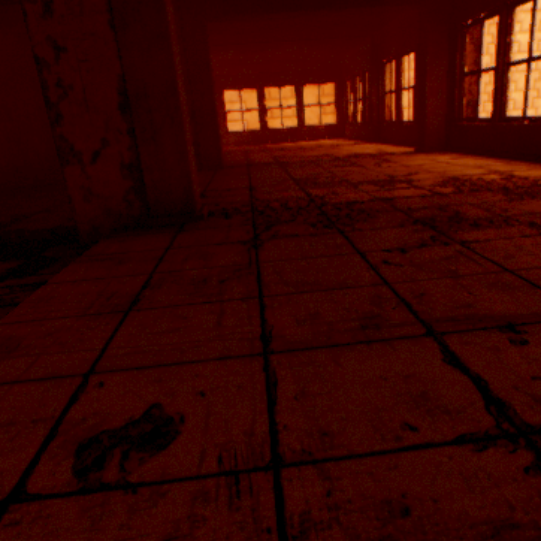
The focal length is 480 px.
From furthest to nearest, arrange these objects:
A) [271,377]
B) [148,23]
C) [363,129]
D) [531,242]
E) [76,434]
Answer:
1. [363,129]
2. [148,23]
3. [531,242]
4. [271,377]
5. [76,434]

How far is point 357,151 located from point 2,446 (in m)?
10.3

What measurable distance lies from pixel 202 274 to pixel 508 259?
4.99 ft

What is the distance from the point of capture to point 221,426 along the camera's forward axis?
1.17 m

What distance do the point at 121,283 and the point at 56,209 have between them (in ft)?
11.1

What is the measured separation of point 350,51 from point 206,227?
13992mm

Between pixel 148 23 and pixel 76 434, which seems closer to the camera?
pixel 76 434

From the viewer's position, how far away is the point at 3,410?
1364mm

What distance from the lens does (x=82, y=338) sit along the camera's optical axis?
1.82 meters

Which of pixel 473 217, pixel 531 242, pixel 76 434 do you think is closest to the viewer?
pixel 76 434

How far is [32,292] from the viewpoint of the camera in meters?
2.81

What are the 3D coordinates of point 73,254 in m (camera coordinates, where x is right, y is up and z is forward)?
(-1.49, 0.10, 3.81)

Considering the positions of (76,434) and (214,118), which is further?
(214,118)

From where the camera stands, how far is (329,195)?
4.79 m

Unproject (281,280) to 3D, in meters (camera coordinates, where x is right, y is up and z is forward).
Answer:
(0.06, -0.05, 2.27)

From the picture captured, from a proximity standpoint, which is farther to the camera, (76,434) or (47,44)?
(47,44)

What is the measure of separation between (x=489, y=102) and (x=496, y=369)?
4220cm

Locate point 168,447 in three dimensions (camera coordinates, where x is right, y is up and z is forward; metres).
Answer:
(-0.24, -0.42, 1.11)

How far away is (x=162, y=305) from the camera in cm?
208

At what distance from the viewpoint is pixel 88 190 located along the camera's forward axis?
154 inches

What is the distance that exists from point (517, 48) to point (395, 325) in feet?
141

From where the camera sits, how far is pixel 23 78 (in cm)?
830

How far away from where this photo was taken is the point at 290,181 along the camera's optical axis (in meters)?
6.19
